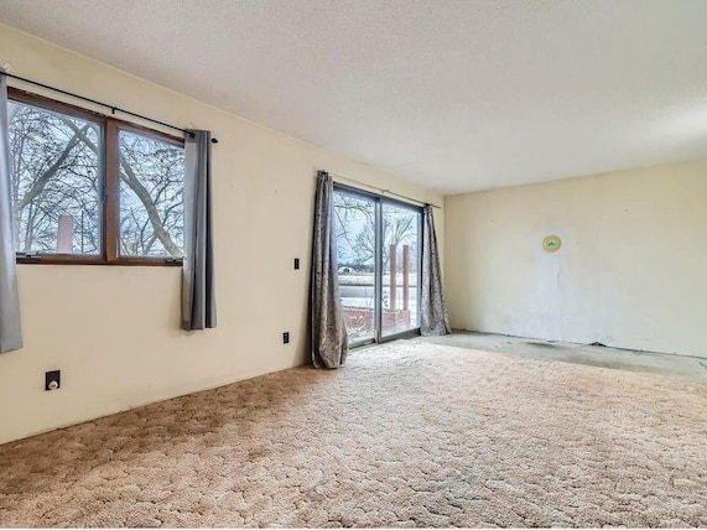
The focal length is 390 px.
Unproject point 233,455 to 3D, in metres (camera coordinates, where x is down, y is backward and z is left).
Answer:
(1.00, -2.03, 0.63)

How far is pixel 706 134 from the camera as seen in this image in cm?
366

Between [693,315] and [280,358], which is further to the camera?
[693,315]

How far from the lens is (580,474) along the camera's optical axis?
185 centimetres

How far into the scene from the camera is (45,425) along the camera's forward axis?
7.51 ft

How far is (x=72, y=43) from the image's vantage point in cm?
232

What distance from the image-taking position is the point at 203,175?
3.00 metres

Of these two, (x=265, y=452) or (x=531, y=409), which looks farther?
(x=531, y=409)

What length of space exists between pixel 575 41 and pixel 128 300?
3.23 metres

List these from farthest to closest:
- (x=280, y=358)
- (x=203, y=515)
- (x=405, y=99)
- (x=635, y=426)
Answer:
(x=280, y=358), (x=405, y=99), (x=635, y=426), (x=203, y=515)

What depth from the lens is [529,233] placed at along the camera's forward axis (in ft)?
18.7

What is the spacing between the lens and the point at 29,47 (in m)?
2.24

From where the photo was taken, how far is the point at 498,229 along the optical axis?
236 inches

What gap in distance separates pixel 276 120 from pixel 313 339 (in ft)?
7.04

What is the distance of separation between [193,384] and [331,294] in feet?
5.20

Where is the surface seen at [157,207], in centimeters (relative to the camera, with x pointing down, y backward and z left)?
(-43, -287, 145)

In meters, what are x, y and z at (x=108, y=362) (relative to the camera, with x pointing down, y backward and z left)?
(0.64, -2.56, 1.62)

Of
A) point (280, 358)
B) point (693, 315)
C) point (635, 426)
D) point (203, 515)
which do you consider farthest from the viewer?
point (693, 315)

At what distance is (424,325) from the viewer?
584 centimetres

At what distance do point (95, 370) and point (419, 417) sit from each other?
2.13m

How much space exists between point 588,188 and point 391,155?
9.37 ft

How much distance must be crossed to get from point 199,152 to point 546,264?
188 inches

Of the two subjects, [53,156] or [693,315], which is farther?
[693,315]
